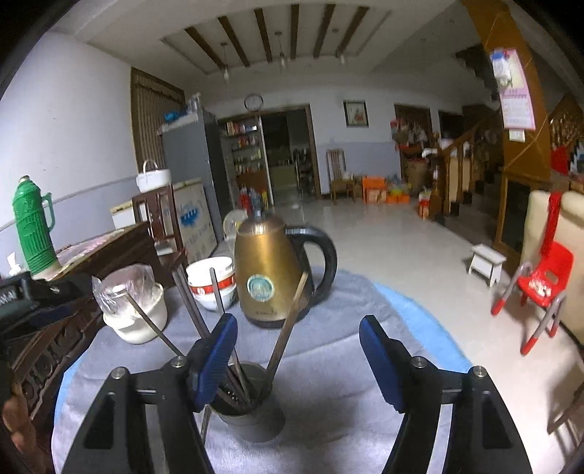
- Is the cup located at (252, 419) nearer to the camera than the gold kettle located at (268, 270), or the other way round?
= cup
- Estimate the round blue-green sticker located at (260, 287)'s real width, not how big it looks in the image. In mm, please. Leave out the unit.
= 54
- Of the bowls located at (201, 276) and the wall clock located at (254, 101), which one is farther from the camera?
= wall clock
